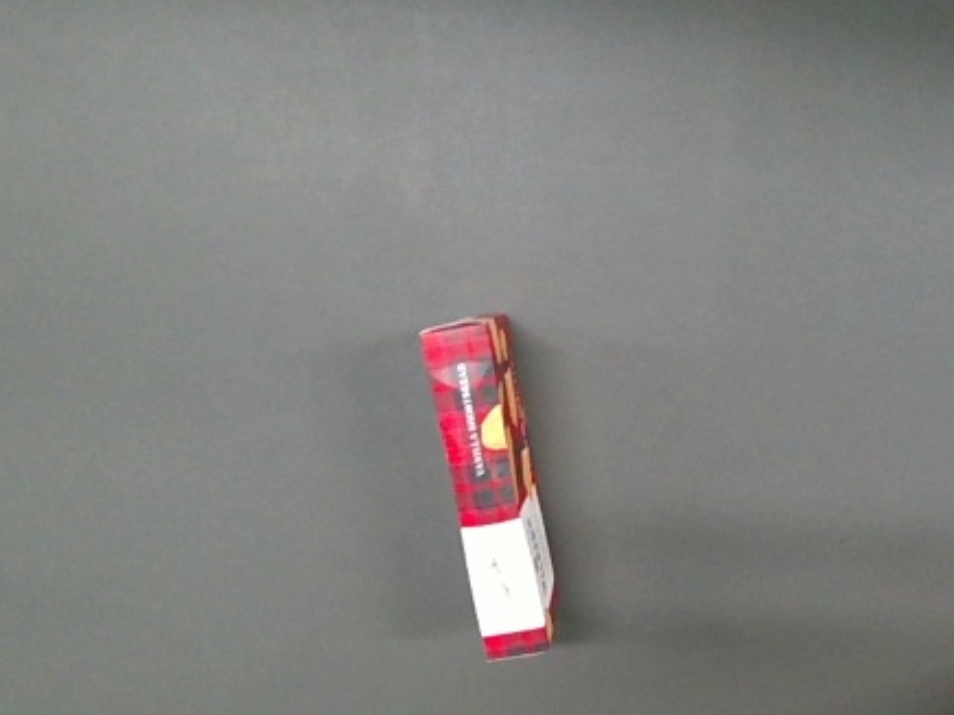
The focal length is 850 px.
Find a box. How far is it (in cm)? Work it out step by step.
Pixel: (493, 488)
Edges: (461, 320), (524, 655)
Span in pixels = √((524 - 461)² + (655 - 320)²) = 341 px
Real span ≈ 21.3 cm
Distance = focal length × real span / span in pixels = 850 × 21.3 / 341 = 53.1 cm
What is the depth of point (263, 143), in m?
0.571
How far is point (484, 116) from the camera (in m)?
0.567
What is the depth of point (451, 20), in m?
0.554
